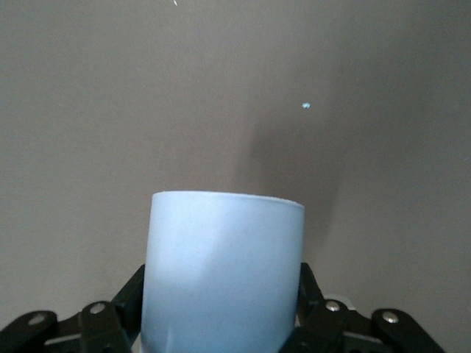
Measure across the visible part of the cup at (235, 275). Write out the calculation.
Physical span ≈ 6.5 cm
Opposite edges: (145, 270), (298, 279)
Apparent span = √((298 − 145)² + (279 − 270)²) = 153 px
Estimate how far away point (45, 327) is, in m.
0.10
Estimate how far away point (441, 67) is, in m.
0.27
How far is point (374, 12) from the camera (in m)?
0.27
